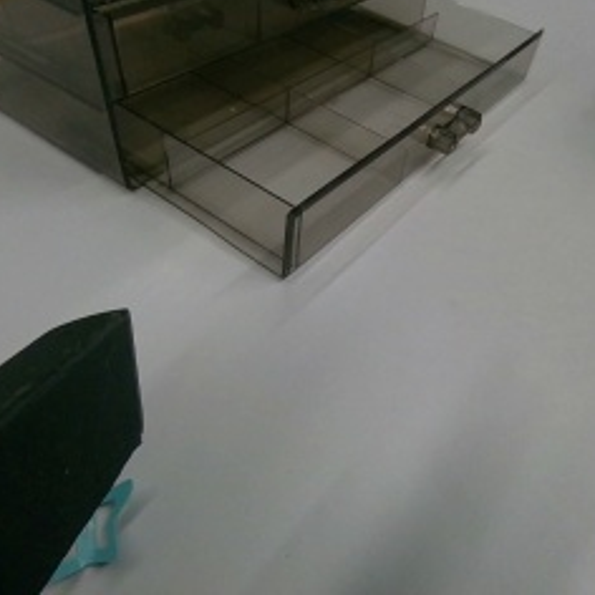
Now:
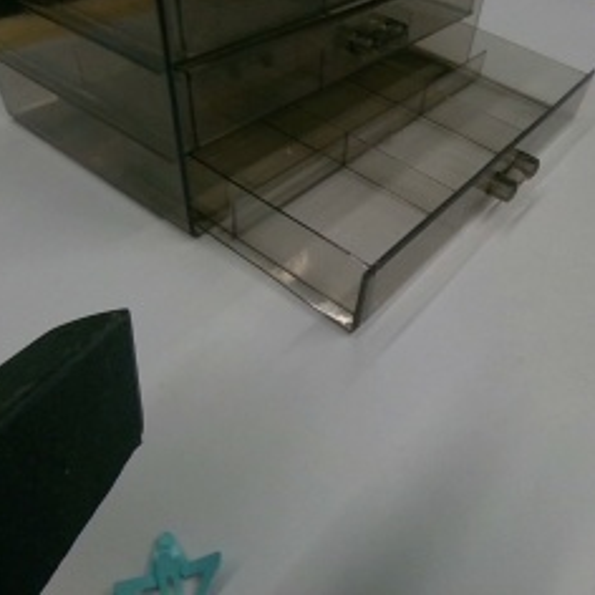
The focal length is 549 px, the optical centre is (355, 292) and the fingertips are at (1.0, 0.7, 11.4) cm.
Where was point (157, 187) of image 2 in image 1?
[93, 141]
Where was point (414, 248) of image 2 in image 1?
[346, 194]
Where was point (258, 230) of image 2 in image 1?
[196, 183]
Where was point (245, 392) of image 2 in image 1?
[173, 335]
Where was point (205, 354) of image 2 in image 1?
[135, 301]
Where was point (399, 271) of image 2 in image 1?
[335, 220]
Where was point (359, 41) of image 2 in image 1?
out of view
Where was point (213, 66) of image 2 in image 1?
[136, 11]
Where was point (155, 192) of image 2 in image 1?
[91, 147]
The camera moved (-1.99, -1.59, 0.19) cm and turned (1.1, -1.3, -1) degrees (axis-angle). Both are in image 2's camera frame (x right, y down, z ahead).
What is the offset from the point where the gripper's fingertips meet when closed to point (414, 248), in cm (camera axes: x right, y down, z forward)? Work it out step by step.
Match in image 1: (346, 194)
Lens distortion: small
Corrected for the turn = (346, 194) rotated by (-1.1, 1.3, 1) degrees = (360, 205)
Disparity in x = 360 - 414 = -54 px
Pixels from centre = 360 - 355 = 5 px
Depth = (focal length * move right - pixels from centre * move ahead) / disparity = (549 * (-1.99) - 5 * 0.19) / (-54) = (-1092.51 - 0.95) / (-54) = -1093.46 / (-54) = 20.2 cm
Right of the camera = (x - centre x) * depth / focal length = (414 - 355) * 20.2 / 549 = 2.2 cm
Down from the camera = (y - centre y) * depth / focal length = (248 - 292) * 20.2 / 549 = -1.6 cm
From the fingertips = (right, down, depth) - fingertips = (2.2, -1.6, 20.2) - (1.0, 0.7, 11.4) = (1.2, -2.3, 8.8) cm
Between the fingers? no
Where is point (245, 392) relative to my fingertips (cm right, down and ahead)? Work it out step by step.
Match in image 1: (173, 335)
Lens distortion: small
Corrected for the turn = (173, 335) rotated by (-1.1, 1.3, 1) degrees = (186, 342)
Disparity in x = 186 - 245 = -59 px
Pixels from centre = 186 - 355 = -169 px
Depth = (focal length * move right - pixels from centre * move ahead) / disparity = (549 * (-1.99) - (-169) * 0.19) / (-59) = (-1092.51 - (-32.11)) / (-59) = -1060.4 / (-59) = 18.0 cm
Right of the camera = (x - centre x) * depth / focal length = (245 - 355) * 18.0 / 549 = -3.6 cm
Down from the camera = (y - centre y) * depth / focal length = (392 - 292) * 18.0 / 549 = 3.3 cm
From the fingertips = (right, down, depth) - fingertips = (-3.6, 3.3, 18.0) - (1.0, 0.7, 11.4) = (-4.6, 2.6, 6.6) cm
Between the fingers? no
